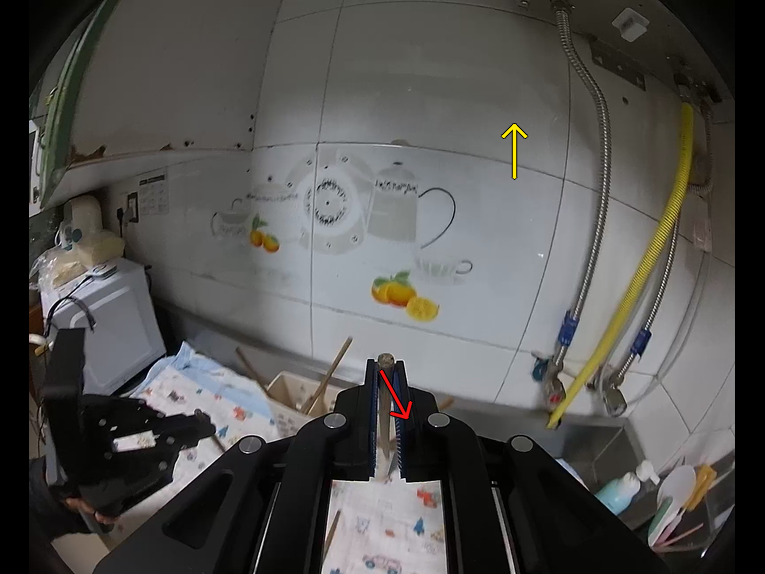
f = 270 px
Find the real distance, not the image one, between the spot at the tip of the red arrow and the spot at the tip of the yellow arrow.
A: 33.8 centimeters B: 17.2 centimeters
A
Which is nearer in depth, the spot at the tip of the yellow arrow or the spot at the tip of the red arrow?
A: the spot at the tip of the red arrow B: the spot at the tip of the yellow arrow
A
